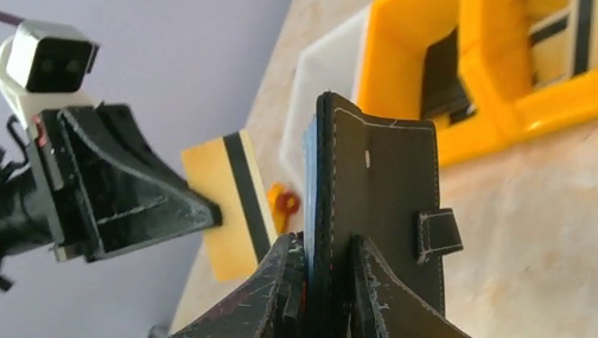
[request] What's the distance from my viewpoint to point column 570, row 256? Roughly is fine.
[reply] About 326 mm.
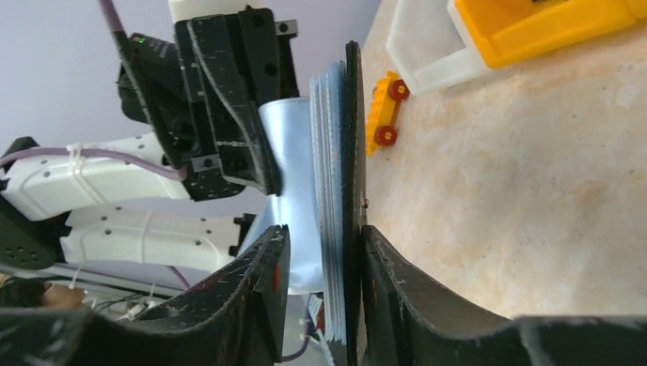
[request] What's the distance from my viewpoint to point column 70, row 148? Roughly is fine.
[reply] About 409 mm.
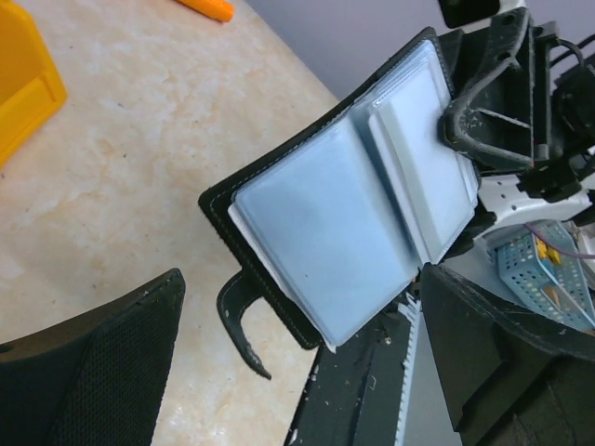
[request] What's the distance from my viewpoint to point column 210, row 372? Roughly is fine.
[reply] About 323 mm.
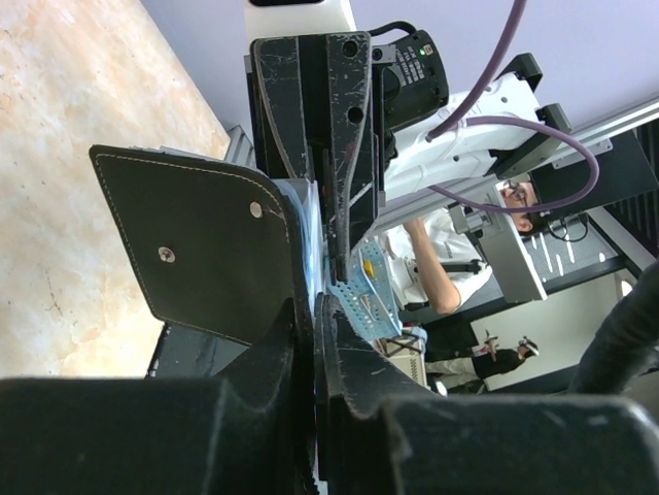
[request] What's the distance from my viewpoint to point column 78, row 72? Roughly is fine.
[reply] About 414 mm.
